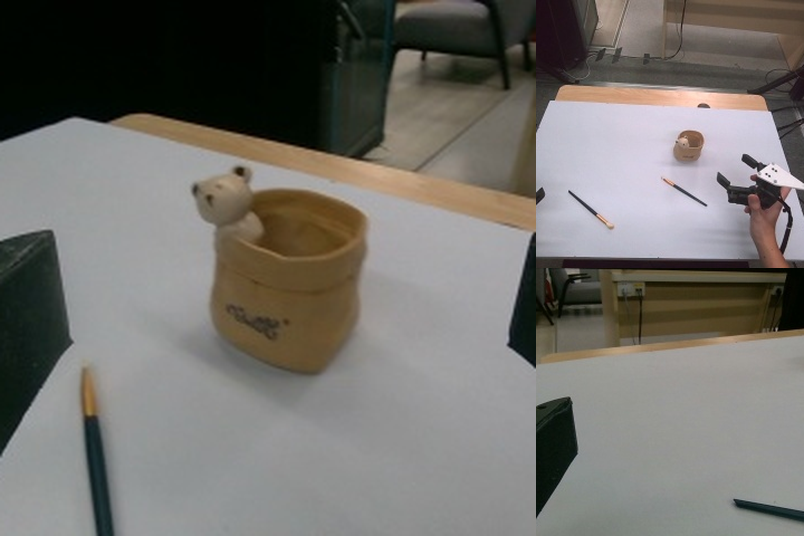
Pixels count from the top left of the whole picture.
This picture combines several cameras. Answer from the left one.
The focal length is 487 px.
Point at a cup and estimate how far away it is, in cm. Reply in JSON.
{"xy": [289, 280], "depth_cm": 22.7}
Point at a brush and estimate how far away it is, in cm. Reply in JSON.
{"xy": [94, 445], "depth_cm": 22.7}
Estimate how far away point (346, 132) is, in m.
1.944
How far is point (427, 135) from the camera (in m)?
2.406
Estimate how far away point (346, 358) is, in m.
0.272
